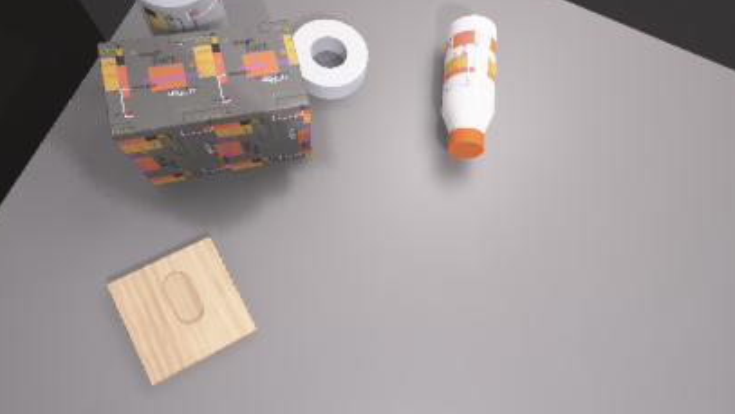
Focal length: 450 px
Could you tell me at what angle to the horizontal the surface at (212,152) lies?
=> approx. 90 degrees
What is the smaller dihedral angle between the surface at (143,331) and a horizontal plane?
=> approx. 0 degrees
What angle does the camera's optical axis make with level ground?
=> approx. 70 degrees
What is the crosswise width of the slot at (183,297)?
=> approx. 2 centimeters
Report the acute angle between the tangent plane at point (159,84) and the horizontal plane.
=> approx. 0 degrees
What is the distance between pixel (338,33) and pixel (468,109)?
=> approx. 13 centimeters
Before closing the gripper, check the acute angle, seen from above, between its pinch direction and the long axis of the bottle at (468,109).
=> approx. 84 degrees
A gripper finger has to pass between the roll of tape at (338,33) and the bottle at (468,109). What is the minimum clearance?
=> approx. 7 centimeters
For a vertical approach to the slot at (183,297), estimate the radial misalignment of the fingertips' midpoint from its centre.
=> approx. 15 centimeters
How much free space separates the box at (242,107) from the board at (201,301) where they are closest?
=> approx. 5 centimeters
